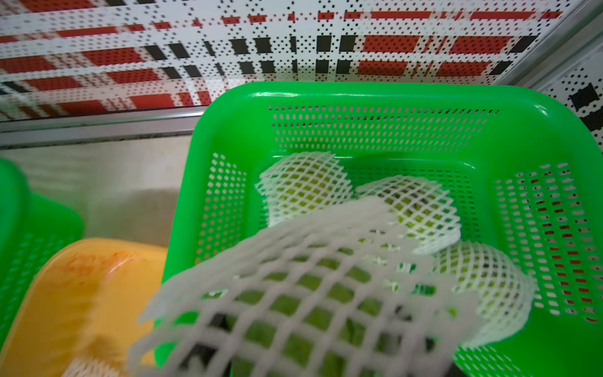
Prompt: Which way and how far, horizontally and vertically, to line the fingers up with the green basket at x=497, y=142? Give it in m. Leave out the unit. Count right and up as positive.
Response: (0.222, 0.021)

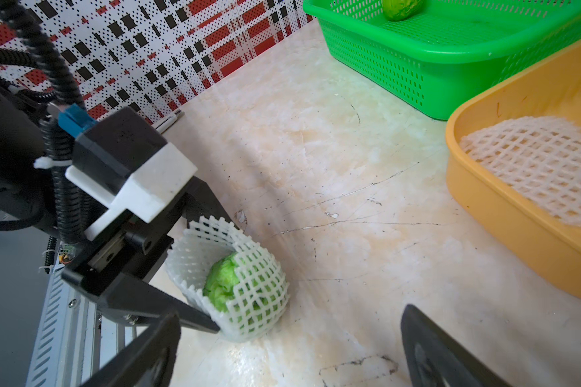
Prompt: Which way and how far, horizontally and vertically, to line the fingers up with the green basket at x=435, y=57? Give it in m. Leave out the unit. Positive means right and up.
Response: (0.132, 0.102)

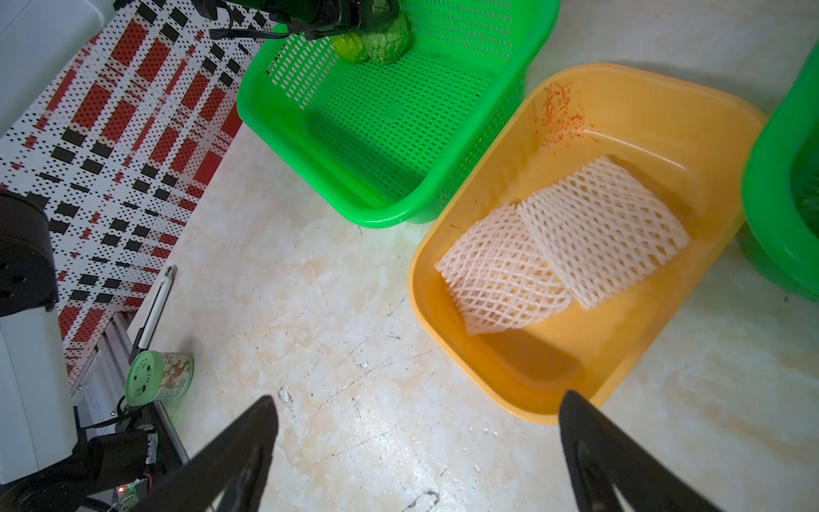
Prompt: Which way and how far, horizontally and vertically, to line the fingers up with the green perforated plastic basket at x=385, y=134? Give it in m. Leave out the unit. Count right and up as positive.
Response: (-0.040, 0.047)

